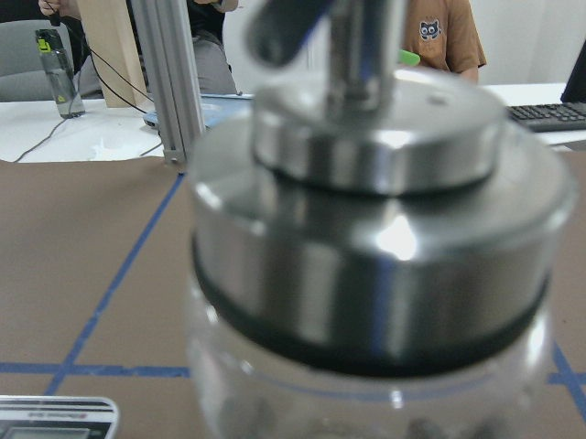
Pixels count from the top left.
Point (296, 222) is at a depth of 10.4in.
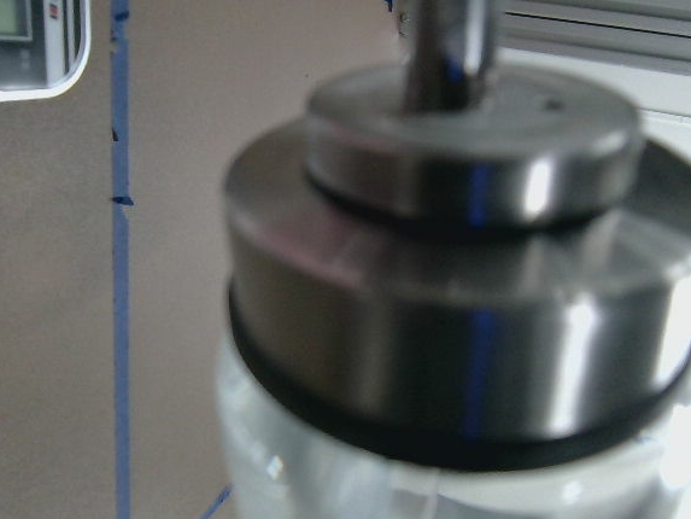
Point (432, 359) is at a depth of 9.8in.
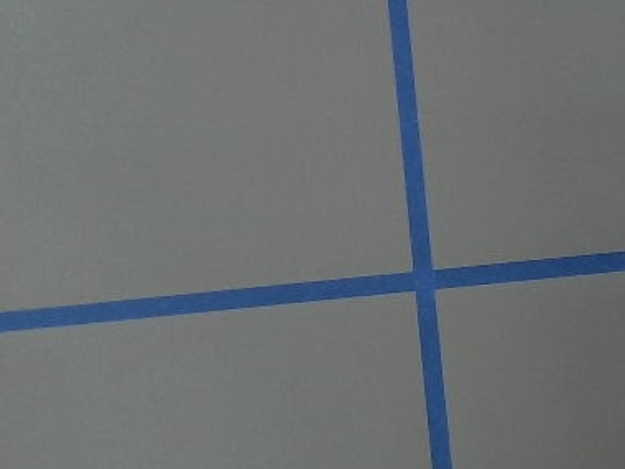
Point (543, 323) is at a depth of 15.2in.
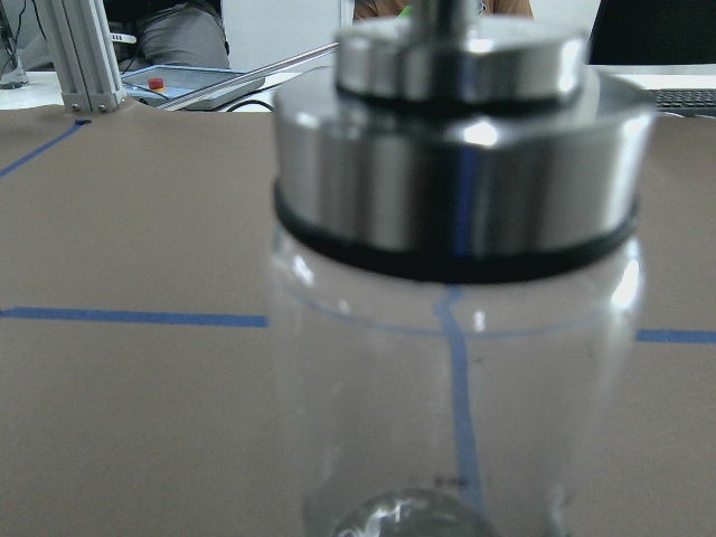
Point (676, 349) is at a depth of 10.6in.
